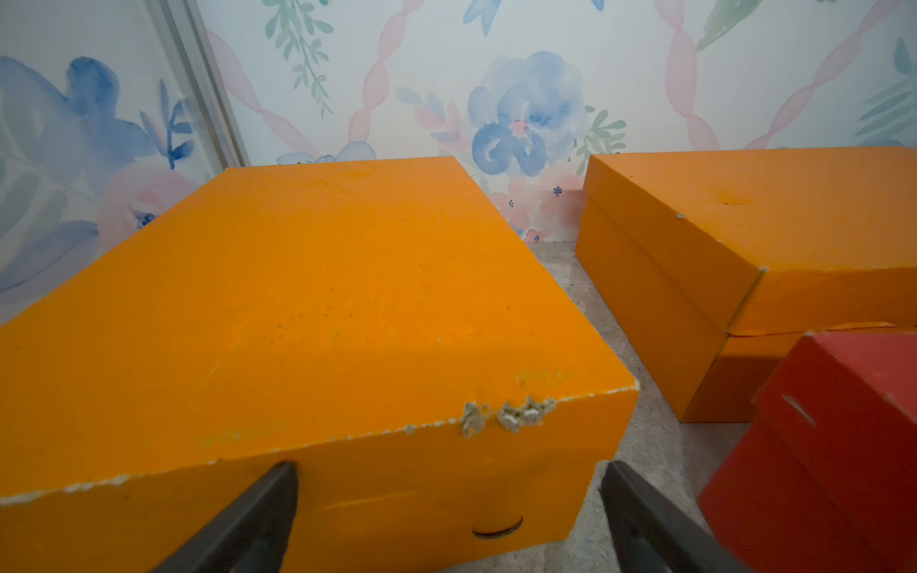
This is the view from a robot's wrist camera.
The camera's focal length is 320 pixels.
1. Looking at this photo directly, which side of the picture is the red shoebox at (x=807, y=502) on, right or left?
Right
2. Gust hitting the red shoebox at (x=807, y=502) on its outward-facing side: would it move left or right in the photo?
Left
